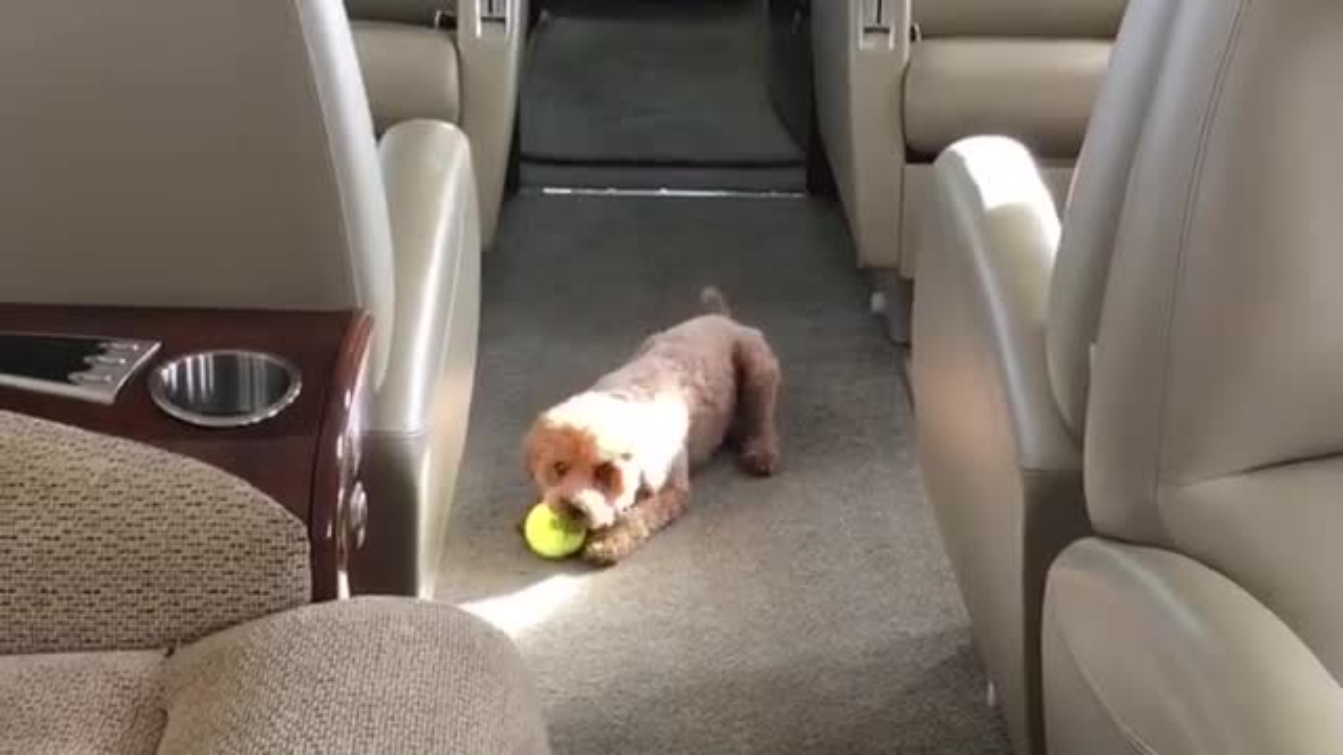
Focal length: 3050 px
Give the depth of the brown and white poodle puppy relative to the camera. [m] Digits only. 2.98
Can you tell whether the brown and white poodle puppy is broader than 0.2 metres? Write 1 for yes and 0 for no. 0
Work out how far the leather armrest located at (422, 359) is from the camera's viewpoint. [m] Digits only. 2.39
